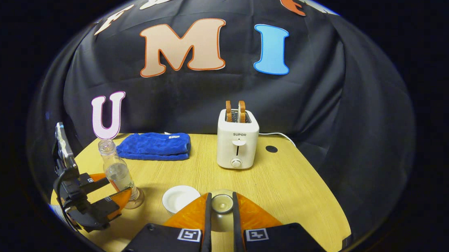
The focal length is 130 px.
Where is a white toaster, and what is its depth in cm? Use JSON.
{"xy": [237, 134], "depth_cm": 36.1}
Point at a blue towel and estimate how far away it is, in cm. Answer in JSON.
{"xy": [151, 146], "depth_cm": 47.8}
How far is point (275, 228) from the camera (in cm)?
6.6
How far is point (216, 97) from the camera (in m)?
0.566
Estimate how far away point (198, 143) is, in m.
0.595
